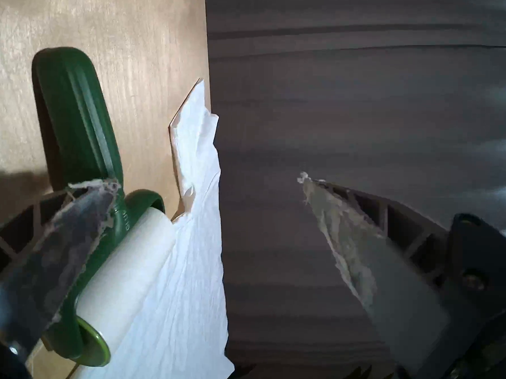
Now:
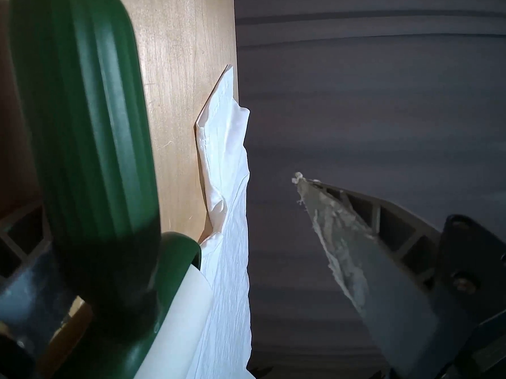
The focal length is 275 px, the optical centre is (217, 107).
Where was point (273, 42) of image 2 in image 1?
[248, 55]
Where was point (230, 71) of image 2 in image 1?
[201, 84]
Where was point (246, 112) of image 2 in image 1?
[215, 117]
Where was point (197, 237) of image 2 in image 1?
[171, 214]
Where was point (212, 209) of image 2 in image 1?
[184, 194]
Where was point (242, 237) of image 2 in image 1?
[215, 227]
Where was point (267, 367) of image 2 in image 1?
[250, 366]
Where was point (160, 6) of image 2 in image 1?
[142, 40]
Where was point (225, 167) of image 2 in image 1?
[197, 163]
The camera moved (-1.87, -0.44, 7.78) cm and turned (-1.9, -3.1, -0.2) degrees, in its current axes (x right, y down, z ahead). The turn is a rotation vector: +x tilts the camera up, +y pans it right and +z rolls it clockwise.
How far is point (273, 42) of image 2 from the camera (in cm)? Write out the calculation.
Same point in image 1: (248, 55)
Lens distortion: small
With the camera's turn undone = (248, 55) rotated by (1.9, 3.1, 0.2) degrees = (264, 45)
Disparity in x = 264 − 273 = -9 px, too small to triangulate
Depth by eye ≈ 96.6 cm
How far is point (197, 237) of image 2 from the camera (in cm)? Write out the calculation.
Same point in image 1: (171, 214)
Lens distortion: small
With the camera's turn undone = (171, 214) rotated by (1.9, 3.1, 0.2) degrees = (186, 203)
Disparity in y = 203 − 237 = -34 px
Pixels from centre = 203 − 107 = 96 px
Depth = (focal length × move down − pixels from centre × move ahead) ÷ disparity = (275 × (-0.44) − 96 × 7.78) ÷ (-34) = (-121 − 746.88) ÷ (-34) = -867.88 ÷ (-34) = 25.5 cm
